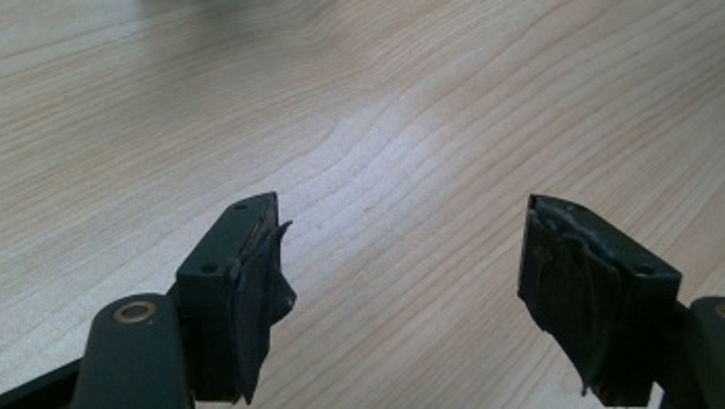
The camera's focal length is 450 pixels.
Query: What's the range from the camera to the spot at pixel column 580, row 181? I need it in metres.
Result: Approx. 0.194 m.
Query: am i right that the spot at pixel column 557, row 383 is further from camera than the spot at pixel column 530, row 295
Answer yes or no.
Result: Yes.
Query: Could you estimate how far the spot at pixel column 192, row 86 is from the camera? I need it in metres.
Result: Approx. 0.173 m.
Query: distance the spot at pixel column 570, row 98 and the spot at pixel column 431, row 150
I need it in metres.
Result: Approx. 0.077 m.
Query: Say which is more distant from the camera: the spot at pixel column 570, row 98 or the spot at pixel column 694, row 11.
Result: The spot at pixel column 694, row 11.
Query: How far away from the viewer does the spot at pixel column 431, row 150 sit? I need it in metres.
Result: Approx. 0.185 m.
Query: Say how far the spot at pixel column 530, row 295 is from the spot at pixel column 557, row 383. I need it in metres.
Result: Approx. 0.075 m.
